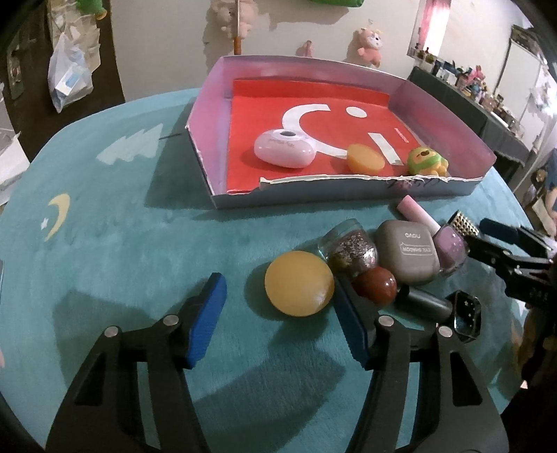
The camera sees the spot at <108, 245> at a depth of 5.0 inches.
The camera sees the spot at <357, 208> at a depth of 6.5 inches.
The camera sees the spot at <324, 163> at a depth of 7.5 inches.
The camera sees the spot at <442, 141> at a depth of 9.2 inches.
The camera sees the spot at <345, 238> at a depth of 4.7 inches.
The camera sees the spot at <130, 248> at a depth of 5.1 inches.
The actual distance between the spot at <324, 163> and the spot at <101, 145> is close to 11.3 inches.
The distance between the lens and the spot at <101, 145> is 7.9 inches.
